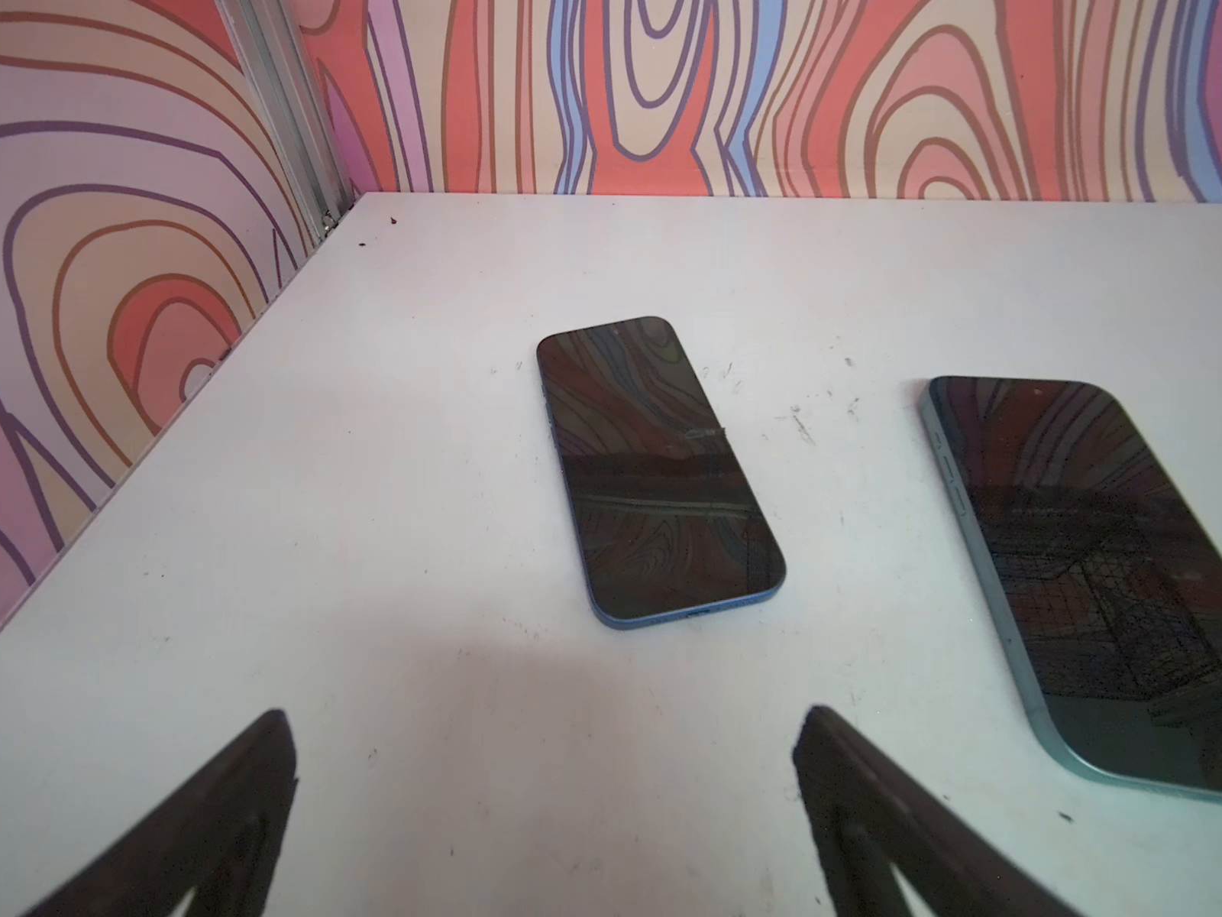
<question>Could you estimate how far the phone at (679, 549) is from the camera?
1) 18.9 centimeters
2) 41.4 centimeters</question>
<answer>1</answer>
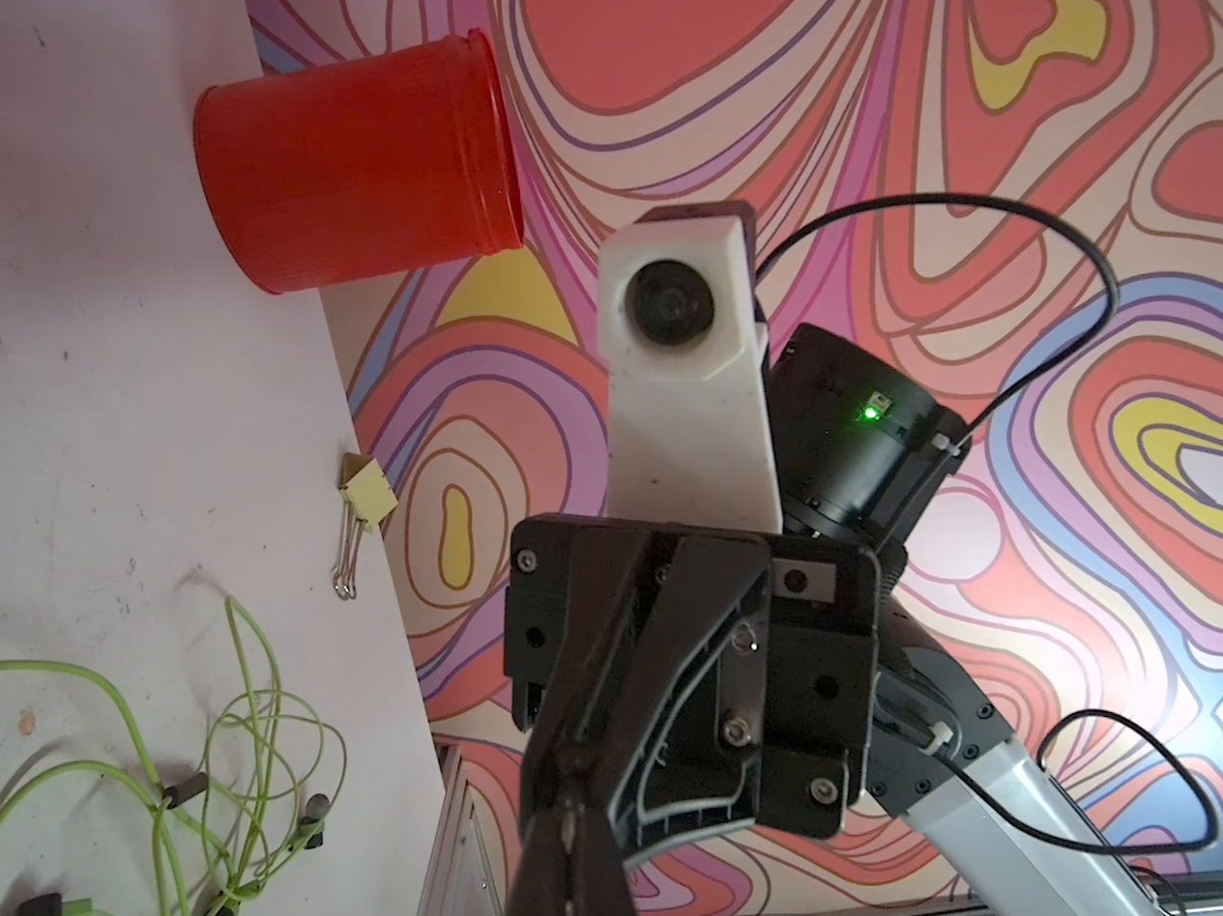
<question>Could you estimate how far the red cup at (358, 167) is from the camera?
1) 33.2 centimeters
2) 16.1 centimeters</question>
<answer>1</answer>
